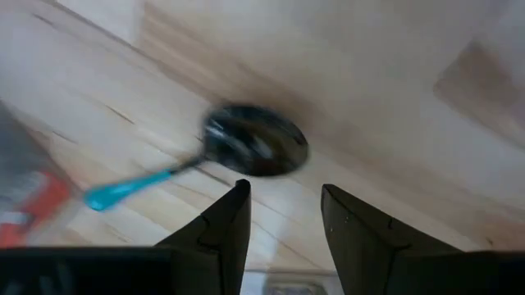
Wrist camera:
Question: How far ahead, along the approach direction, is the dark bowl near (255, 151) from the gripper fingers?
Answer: 0.7 cm along the approach axis.

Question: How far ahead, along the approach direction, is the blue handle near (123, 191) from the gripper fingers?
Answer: 7.1 cm along the approach axis.

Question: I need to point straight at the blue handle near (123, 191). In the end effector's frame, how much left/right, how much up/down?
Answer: It's 11.0 cm to the left and 3.9 cm down.

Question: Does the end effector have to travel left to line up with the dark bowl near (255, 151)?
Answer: Yes

